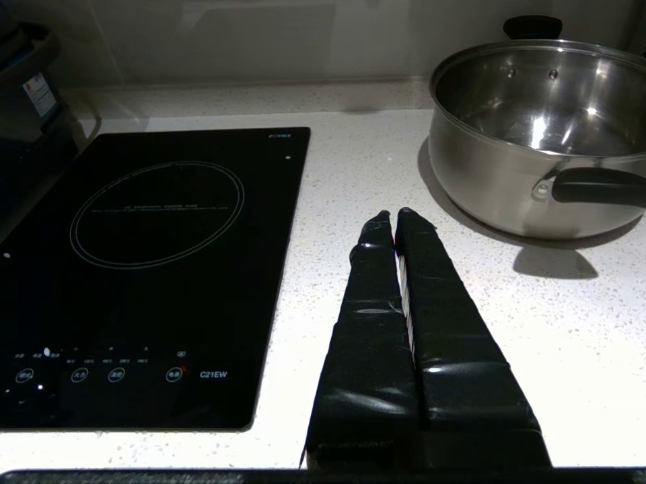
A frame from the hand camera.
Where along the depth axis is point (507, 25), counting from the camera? 48.5 cm
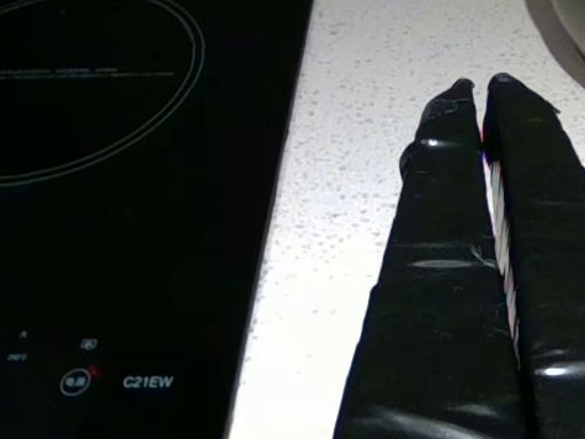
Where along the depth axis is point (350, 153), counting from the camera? 38.4 cm
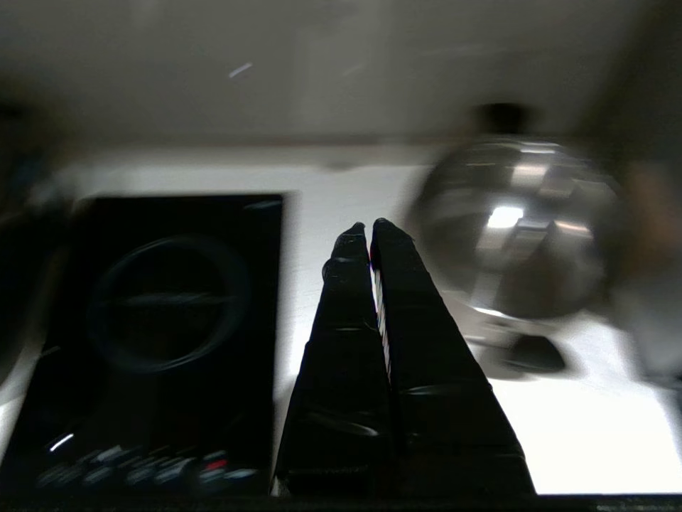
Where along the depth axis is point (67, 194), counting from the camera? 59.7 cm
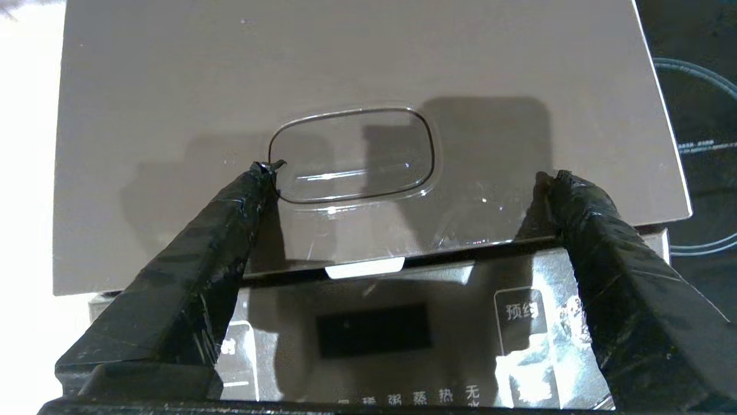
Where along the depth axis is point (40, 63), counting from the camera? 39.2 cm
